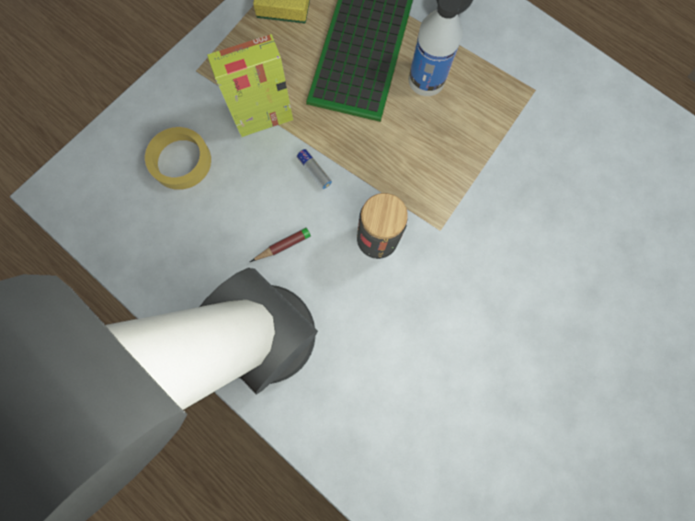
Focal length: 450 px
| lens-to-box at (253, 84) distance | 63.9 centimeters. |
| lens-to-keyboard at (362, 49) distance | 77.6 centimeters. |
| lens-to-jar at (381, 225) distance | 59.5 centimeters. |
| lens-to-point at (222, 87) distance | 62.1 centimeters. |
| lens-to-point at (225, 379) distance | 42.3 centimeters. |
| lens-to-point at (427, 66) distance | 70.4 centimeters. |
